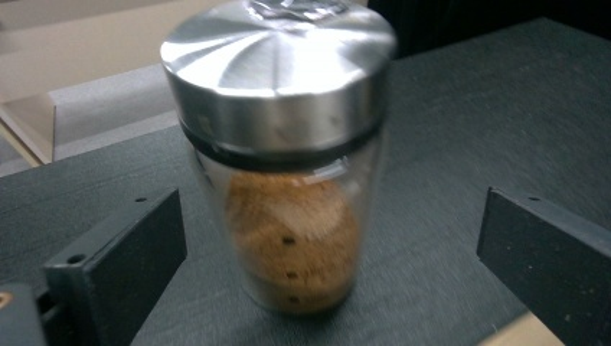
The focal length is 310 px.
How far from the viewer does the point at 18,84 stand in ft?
4.083

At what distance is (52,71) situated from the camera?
1254 mm

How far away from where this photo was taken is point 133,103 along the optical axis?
1.785 meters

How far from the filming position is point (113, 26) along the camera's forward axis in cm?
122.8

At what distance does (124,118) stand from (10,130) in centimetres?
46.6

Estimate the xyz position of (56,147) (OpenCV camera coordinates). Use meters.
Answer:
(-1.221, -0.126, 1.522)

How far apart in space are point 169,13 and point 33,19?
46.9 cm

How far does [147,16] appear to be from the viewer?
124.9 cm

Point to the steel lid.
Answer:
[278,49]

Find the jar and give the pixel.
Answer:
(291, 244)

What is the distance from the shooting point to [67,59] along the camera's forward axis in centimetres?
124.4

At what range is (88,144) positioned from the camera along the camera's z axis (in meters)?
1.532

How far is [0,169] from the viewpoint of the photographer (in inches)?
59.22

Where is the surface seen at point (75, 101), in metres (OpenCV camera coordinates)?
(-1.337, -0.417, 1.802)
